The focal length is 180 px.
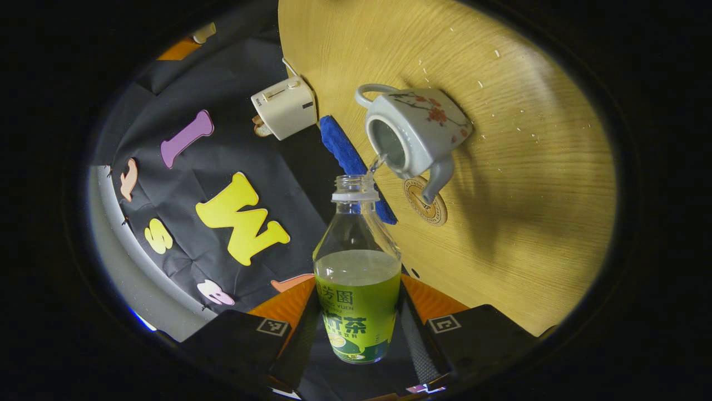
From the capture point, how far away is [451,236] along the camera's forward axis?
0.752 feet

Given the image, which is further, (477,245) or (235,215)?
(235,215)

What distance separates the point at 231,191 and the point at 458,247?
66.9cm

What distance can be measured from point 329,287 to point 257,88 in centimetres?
65.4

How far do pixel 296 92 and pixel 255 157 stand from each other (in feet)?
0.988

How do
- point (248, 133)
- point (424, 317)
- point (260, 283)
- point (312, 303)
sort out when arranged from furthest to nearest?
point (260, 283), point (248, 133), point (312, 303), point (424, 317)

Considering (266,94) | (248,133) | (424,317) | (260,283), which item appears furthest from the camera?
(260,283)

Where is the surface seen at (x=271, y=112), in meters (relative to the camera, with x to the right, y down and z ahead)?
(-0.195, -0.238, 0.324)

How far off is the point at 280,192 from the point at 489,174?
573 mm

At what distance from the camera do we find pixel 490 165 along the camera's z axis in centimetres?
11.1

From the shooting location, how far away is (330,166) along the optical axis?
1.927 ft

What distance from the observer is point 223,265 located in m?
0.549

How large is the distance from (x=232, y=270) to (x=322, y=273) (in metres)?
0.751

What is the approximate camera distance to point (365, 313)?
0.082 metres

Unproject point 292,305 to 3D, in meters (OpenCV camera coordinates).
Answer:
(-0.037, 0.068, 0.081)

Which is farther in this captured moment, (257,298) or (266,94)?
(257,298)

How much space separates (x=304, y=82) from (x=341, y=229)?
43.7cm

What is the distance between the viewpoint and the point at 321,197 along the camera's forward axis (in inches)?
23.32

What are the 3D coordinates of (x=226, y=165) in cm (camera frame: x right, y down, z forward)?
(-45.6, -14.9, 48.7)

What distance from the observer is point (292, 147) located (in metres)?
0.541

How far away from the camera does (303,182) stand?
56.9cm

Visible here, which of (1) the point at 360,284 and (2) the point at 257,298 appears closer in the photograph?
(1) the point at 360,284

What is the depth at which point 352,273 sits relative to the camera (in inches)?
3.36
